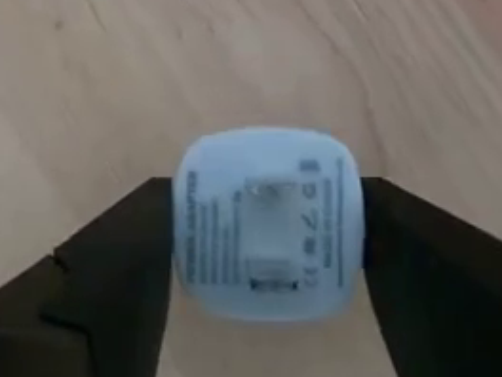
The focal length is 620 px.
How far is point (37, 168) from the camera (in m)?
0.130
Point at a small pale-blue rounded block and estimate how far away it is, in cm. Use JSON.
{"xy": [269, 223], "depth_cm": 9.6}
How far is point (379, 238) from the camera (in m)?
0.094
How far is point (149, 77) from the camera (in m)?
0.130
